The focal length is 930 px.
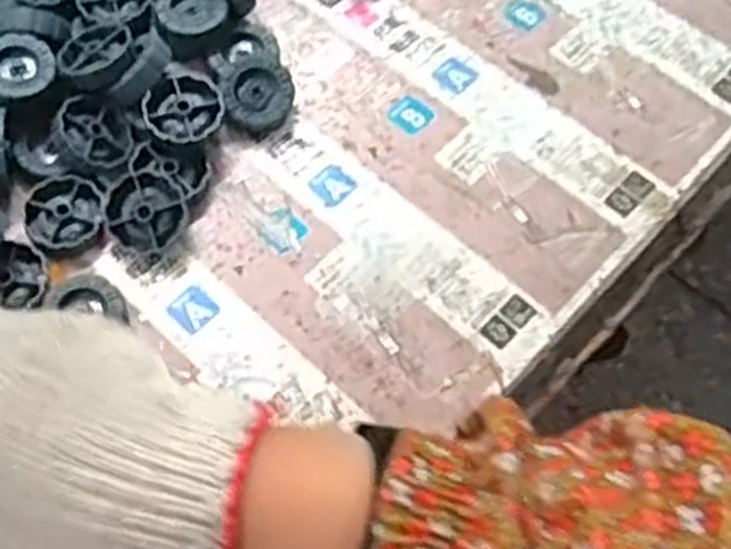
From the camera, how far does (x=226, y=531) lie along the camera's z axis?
10.64 inches

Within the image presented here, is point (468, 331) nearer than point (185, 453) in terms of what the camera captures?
No

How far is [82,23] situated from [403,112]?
0.574 feet

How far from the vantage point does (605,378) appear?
120.5cm

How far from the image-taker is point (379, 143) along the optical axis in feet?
1.570

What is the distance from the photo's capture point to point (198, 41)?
475 mm

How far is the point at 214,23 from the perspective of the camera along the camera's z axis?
0.477 metres

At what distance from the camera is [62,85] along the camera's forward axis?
1.468ft

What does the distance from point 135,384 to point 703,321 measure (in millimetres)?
1068

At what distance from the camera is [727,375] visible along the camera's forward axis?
1233 mm

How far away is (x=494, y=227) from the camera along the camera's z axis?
0.464m

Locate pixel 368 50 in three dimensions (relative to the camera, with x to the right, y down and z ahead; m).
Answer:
(-0.001, -0.121, 0.502)

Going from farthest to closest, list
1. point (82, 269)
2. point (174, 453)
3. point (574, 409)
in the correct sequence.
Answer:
1. point (574, 409)
2. point (82, 269)
3. point (174, 453)

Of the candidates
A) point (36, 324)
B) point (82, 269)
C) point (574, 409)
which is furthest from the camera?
point (574, 409)

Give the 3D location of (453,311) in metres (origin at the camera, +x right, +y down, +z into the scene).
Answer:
(0.038, 0.017, 0.442)

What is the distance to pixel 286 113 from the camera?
469 mm

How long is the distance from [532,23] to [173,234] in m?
0.235

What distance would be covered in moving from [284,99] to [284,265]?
0.088 metres

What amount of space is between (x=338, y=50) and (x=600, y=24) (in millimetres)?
142

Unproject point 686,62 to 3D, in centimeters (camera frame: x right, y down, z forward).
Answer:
(16.4, -11.2, 52.1)

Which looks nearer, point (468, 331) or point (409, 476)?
point (409, 476)

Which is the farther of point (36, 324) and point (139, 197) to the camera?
point (139, 197)

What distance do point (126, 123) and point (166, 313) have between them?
0.103 m
